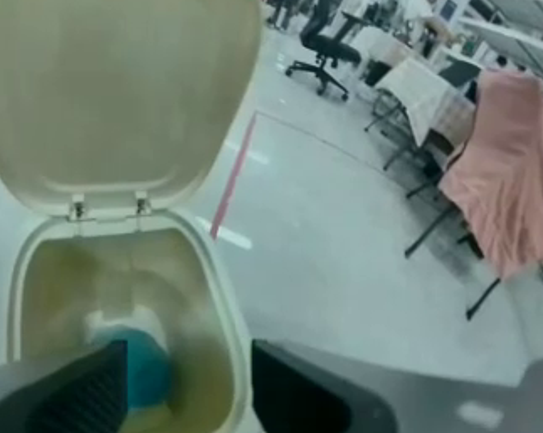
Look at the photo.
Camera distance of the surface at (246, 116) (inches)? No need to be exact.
Estimated at 54in.
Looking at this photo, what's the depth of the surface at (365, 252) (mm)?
1079mm or so.
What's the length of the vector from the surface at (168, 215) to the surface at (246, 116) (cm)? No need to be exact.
Just about 124cm.
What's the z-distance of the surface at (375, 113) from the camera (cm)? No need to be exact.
Looks like 270cm.
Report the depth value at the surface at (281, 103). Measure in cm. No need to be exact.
Approximately 173cm.
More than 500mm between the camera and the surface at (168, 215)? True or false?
False.
